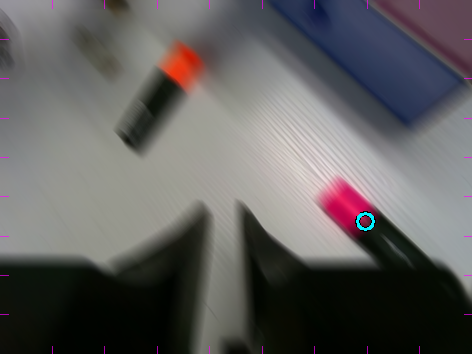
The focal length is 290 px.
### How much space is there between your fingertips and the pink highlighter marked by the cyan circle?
4.7 inches

